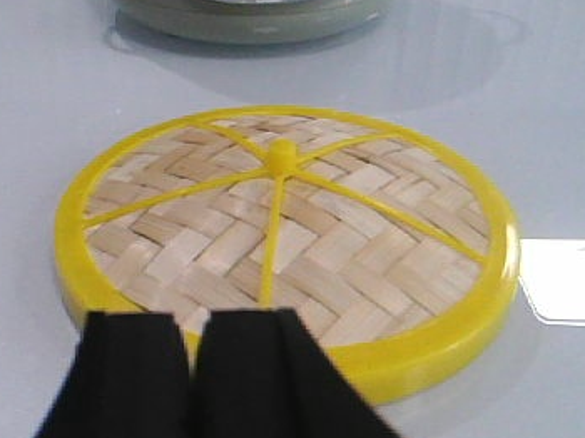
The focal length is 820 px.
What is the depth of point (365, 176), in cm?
39.5
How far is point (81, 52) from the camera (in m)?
0.621
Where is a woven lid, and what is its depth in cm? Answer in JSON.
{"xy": [346, 219], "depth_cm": 36.5}
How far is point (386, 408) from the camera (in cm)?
31.9
